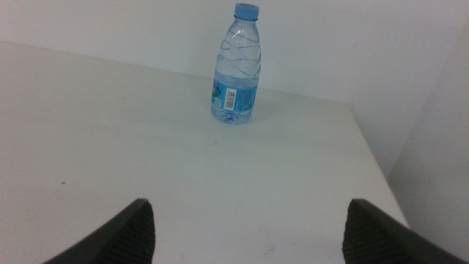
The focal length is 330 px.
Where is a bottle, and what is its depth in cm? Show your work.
Position in the image: (238, 59)
Edge pixels: (217, 60), (259, 67)
Size in the image = √((259 - 217)² + (67 - 60)²) = 43 px
Physical size ≈ 5.9 cm
Depth = focal length · physical size / size in the image = 330 · 5.9 / 43 = 45.3 cm
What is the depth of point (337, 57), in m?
0.611
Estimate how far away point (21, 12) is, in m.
0.594
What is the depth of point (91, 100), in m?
0.486
